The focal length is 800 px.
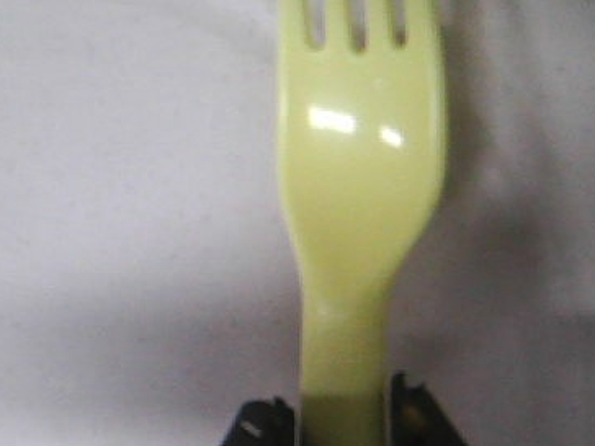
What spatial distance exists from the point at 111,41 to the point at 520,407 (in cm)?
9.2

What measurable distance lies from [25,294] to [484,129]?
8.4 cm

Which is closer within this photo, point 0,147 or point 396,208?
point 396,208

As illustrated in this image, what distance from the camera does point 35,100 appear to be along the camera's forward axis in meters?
0.139

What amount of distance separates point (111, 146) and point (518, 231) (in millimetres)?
69

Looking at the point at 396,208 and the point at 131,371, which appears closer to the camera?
the point at 396,208

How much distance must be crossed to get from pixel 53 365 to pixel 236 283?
0.121ft

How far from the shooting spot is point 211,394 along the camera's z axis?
143mm

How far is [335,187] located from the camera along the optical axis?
4.56 inches

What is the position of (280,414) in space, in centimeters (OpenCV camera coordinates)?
(-0.2, 2.6, 10.7)

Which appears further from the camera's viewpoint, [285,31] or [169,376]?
[169,376]

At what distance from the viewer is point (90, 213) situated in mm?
141

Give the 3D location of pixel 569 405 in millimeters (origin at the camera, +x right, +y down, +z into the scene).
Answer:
(45, 30, 132)

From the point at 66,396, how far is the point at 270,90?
66 mm

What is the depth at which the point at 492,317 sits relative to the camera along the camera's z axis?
131 mm

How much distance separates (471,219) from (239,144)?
0.133ft

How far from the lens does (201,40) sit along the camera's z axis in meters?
0.134

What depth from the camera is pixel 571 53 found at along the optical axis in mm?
114

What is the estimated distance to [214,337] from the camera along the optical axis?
0.464 ft

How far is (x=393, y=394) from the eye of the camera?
118 mm

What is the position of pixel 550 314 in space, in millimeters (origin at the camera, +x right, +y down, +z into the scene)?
(41, 15, 129)
